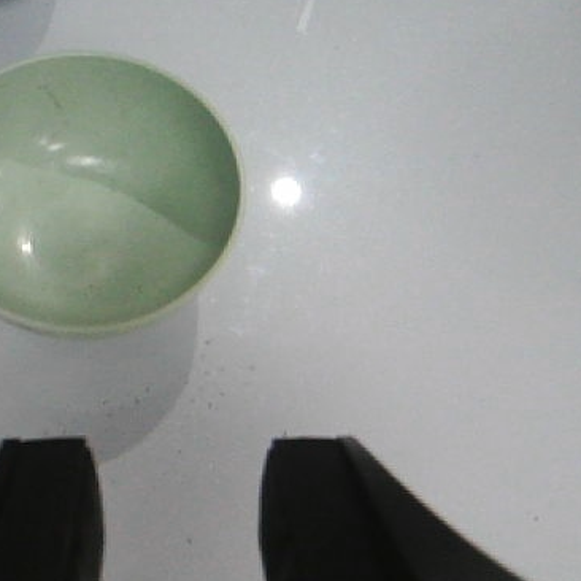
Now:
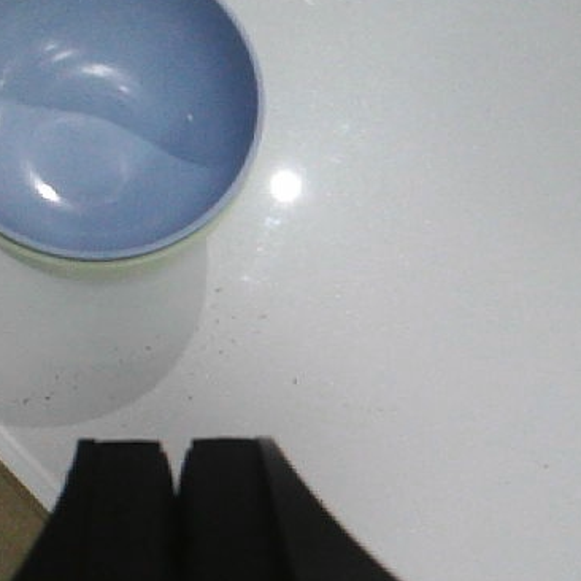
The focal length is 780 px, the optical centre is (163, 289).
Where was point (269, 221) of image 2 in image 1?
[257, 271]
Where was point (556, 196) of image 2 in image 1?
[542, 242]
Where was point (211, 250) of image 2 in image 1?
[201, 301]
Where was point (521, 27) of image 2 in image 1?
[507, 70]
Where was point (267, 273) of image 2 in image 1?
[256, 324]
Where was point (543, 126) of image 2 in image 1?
[529, 171]
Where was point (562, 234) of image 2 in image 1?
[548, 281]
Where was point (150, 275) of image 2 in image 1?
[139, 328]
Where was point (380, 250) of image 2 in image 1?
[367, 299]
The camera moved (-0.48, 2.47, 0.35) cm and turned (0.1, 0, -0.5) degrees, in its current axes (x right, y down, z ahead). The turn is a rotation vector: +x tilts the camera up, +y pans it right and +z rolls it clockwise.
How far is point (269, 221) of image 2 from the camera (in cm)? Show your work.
In image 1: (257, 271)
Lens distortion: small
Corrected for the turn = (257, 271) rotated by (-0.1, 0, 0.5) degrees = (257, 273)
Shift in y = 273 - 221 = 52 px
Pixels from centre = 273 - 289 = -16 px
Depth = (focal length * move down - pixels from centre * move ahead) / shift = (780 * 2.47 - (-16) * 0.35) / 52 = (1926.6 - (-5.6)) / 52 = 1932.2 / 52 = 37.2 cm
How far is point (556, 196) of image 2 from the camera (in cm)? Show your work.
In image 1: (542, 242)
Lens distortion: small
Corrected for the turn = (542, 242) rotated by (-0.1, 0, 0.5) degrees = (542, 247)
Shift in y = 247 - 196 = 51 px
Pixels from centre = 247 - 289 = -42 px
Depth = (focal length * move down - pixels from centre * move ahead) / shift = (780 * 2.47 - (-42) * 0.35) / 51 = (1926.6 - (-14.7)) / 51 = 1941.3 / 51 = 38.1 cm
